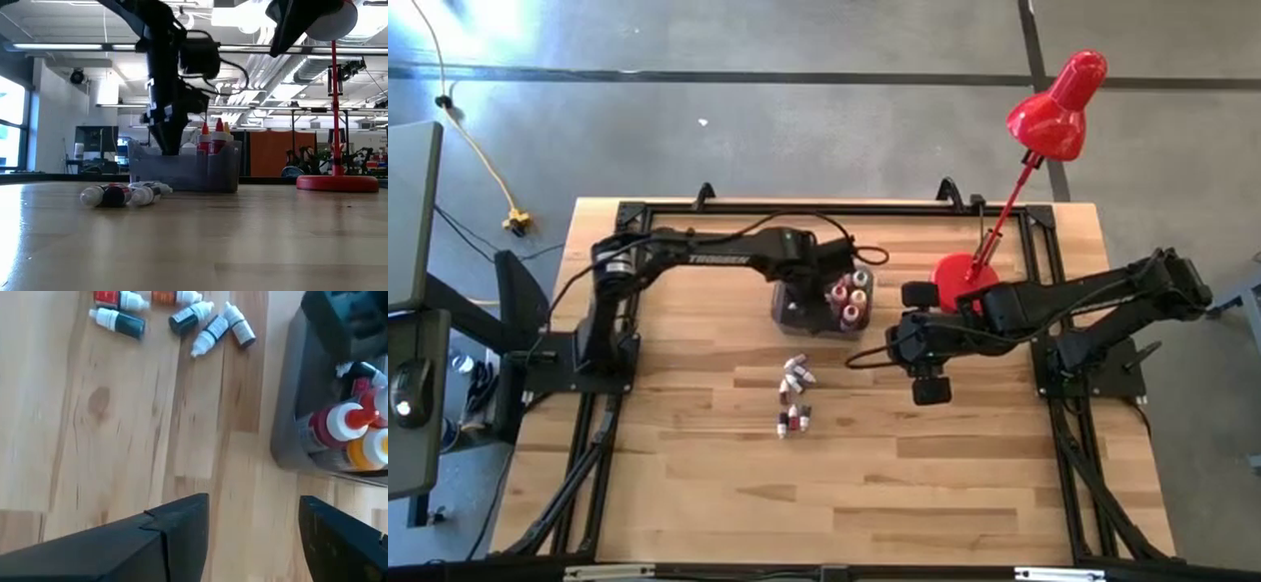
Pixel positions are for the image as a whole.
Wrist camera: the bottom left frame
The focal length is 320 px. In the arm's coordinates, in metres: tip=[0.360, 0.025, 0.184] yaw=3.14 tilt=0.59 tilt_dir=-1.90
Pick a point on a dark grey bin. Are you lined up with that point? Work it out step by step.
Dark grey bin: at (308, 385)
Where the gripper would land: (195, 511)
Error right in the image ≈ 0.118 m
Error up in the image ≈ 0.131 m
Image right, in the arm's axes = (cos(yaw), sin(yaw)) = (cos(3.14), sin(3.14)) = (-1.000, 0.002)
Image up, in the arm's axes = (-sin(yaw), cos(yaw)) = (-0.002, -1.000)
Move = error right × image right + error up × image up = 0.118 × (-1.000, 0.002) + 0.131 × (-0.002, -1.000) = (-0.118, -0.131) m
Target = tip + move = (0.360, 0.025) + (-0.118, -0.131) = (0.242, -0.106) m
Length of the move = √((-0.118)² + (-0.131)²) = 0.176 m
Lined up (within 0.02 m)? 0.176 ≥ 0.02, so no
